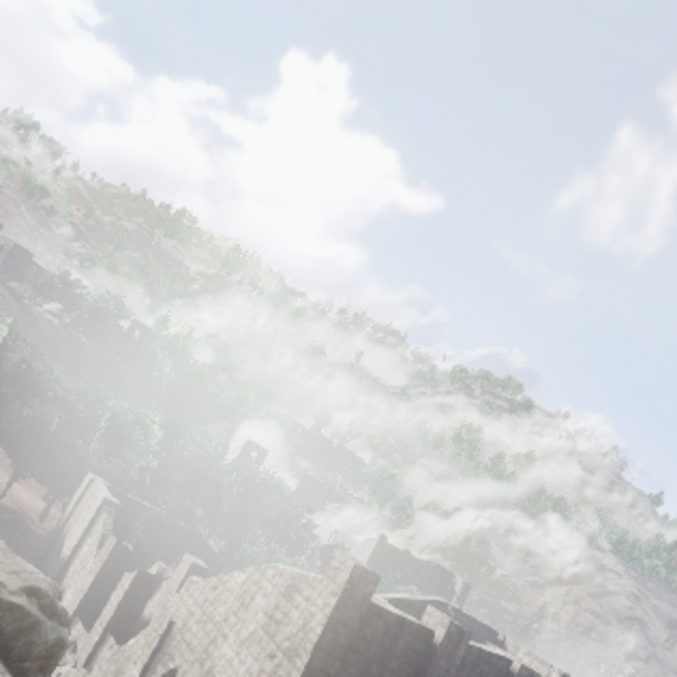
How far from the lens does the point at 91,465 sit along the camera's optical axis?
5486cm

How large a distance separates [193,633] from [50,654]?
19.3 metres

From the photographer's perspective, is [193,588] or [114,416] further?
[114,416]

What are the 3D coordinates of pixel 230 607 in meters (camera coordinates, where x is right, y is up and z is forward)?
(-4.70, -10.99, 29.14)

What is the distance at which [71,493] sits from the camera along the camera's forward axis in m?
54.4

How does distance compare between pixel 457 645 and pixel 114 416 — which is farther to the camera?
pixel 114 416

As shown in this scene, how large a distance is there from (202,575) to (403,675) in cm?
1947

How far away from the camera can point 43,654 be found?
11.9 meters

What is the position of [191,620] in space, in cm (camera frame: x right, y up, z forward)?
(-664, -1218, 3065)

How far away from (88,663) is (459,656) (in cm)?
1919

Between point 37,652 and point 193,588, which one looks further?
point 193,588

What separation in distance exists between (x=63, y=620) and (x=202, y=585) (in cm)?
1970

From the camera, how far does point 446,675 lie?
27.2 meters

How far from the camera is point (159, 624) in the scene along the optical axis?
31698mm

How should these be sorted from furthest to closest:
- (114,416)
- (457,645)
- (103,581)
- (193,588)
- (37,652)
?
(114,416)
(103,581)
(193,588)
(457,645)
(37,652)

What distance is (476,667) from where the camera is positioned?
2842cm

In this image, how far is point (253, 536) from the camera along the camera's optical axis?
8015cm

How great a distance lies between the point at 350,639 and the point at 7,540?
3041cm

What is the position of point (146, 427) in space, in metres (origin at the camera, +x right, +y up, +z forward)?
(-19.31, -8.61, 66.97)

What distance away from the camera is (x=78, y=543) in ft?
144

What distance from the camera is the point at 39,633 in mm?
11573

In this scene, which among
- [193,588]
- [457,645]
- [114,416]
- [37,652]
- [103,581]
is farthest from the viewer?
[114,416]

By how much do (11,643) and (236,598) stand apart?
18.8 meters
